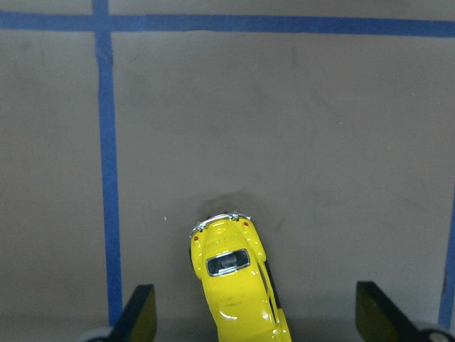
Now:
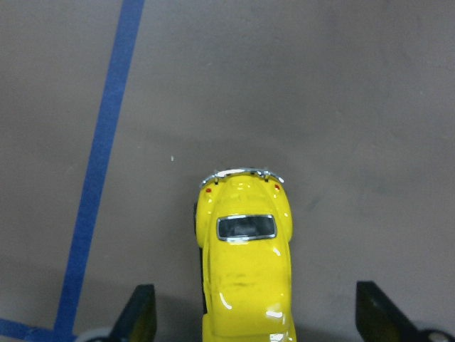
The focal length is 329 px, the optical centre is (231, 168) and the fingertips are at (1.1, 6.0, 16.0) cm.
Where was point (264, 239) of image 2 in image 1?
[242, 268]
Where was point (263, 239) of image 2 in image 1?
[241, 268]
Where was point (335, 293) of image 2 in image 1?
[314, 289]
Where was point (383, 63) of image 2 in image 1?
[305, 109]
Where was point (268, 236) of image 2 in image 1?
[244, 265]
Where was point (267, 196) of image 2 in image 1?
[239, 233]
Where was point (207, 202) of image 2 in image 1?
[197, 248]
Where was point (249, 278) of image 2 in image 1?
[236, 298]
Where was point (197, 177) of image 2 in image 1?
[187, 228]
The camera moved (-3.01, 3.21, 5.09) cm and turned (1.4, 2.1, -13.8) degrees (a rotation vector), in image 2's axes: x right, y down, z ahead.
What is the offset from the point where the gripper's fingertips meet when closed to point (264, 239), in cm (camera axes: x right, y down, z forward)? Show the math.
In image 1: (242, 268)
Lens distortion: small
With the camera's turn undone = (242, 268) rotated by (-1.4, -2.1, 13.8) degrees = (205, 275)
Shift in x = 205 - 264 = -59 px
Pixels from centre = 205 - 231 = -26 px
Depth = (focal length · move right - pixels from centre · move ahead) / shift = (329 · (-3.01) - (-26) · 5.09) / (-59) = (-990.29 - (-132.34)) / (-59) = -857.95 / (-59) = 14.5 cm
Right of the camera = (x - centre x) · depth / focal length = (264 - 231) · 14.5 / 329 = 1.5 cm
Down from the camera = (y - centre y) · depth / focal length = (239 - 168) · 14.5 / 329 = 3.1 cm
Offset = (right, down, depth) - fingertips = (1.5, 3.1, 14.5) - (1.1, 6.0, 16.0) = (0.4, -2.9, -1.5) cm
Between the fingers? no
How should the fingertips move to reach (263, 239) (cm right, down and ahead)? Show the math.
In image 1: (241, 268)
Lens distortion: small
With the camera's turn undone = (241, 268) rotated by (-1.4, -2.1, 13.8) degrees = (204, 275)
Shift in x = 204 - 263 = -59 px
Pixels from centre = 204 - 231 = -27 px
Depth = (focal length · move right - pixels from centre · move ahead) / shift = (329 · (-3.01) - (-27) · 5.09) / (-59) = (-990.29 - (-137.43)) / (-59) = -852.86 / (-59) = 14.5 cm
Right of the camera = (x - centre x) · depth / focal length = (263 - 231) · 14.5 / 329 = 1.4 cm
Down from the camera = (y - centre y) · depth / focal length = (239 - 168) · 14.5 / 329 = 3.1 cm
Offset = (right, down, depth) - fingertips = (1.4, 3.1, 14.5) - (1.1, 6.0, 16.0) = (0.3, -2.9, -1.5) cm
Between the fingers? no
